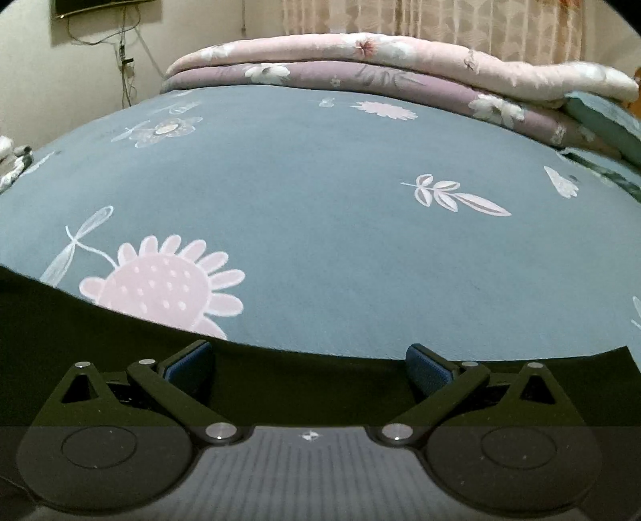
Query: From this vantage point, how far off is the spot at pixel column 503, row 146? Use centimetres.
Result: approximately 47 centimetres
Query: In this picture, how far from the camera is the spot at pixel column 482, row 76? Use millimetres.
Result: approximately 586 millimetres
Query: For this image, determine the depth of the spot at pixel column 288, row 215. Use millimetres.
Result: approximately 262 millimetres
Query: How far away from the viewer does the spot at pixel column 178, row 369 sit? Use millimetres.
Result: approximately 100 millimetres
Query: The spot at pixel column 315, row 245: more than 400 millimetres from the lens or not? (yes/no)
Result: no
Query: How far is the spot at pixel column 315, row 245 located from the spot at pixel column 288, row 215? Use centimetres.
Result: approximately 5 centimetres
